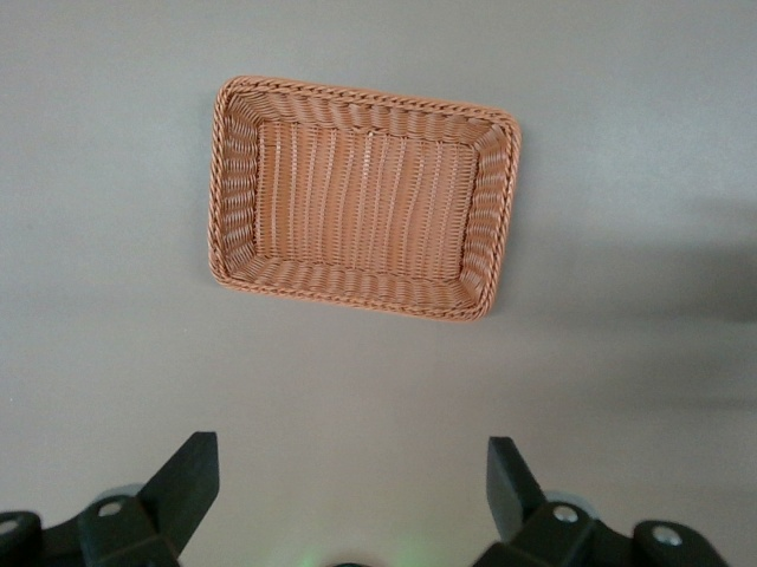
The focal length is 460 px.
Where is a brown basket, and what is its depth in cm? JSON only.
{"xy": [356, 197], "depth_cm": 56.8}
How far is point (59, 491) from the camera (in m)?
0.671
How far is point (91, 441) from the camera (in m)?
0.652
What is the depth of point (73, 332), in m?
0.618
